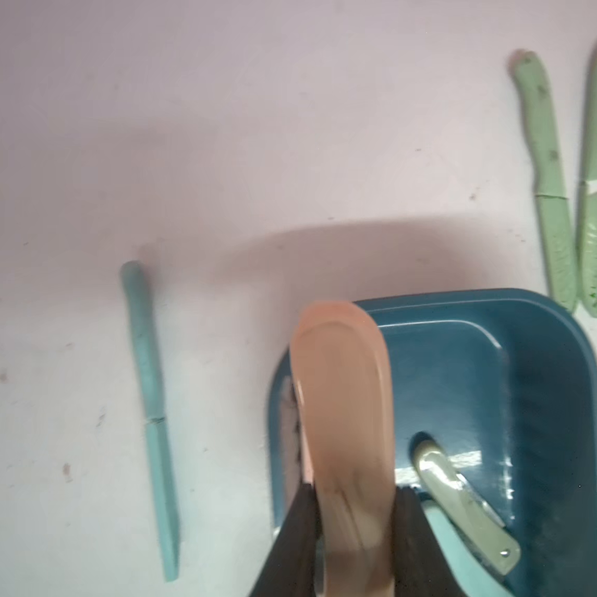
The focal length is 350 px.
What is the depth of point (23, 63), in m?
0.20
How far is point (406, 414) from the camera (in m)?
0.22
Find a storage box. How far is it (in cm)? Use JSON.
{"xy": [544, 380], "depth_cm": 19.8}
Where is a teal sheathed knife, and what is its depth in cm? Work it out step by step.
Pixel: (152, 417)
Edges: (133, 261), (178, 577)
Span in the image = sqrt((178 - 133)**2 + (577 - 261)**2) = 319 px
Real span ~ 18.2 cm
Distance = focal length * real span / span in the image = 350 * 18.2 / 319 = 20.0 cm
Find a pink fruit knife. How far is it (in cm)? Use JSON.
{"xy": [342, 412], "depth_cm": 8.3}
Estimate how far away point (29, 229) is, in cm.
20.0
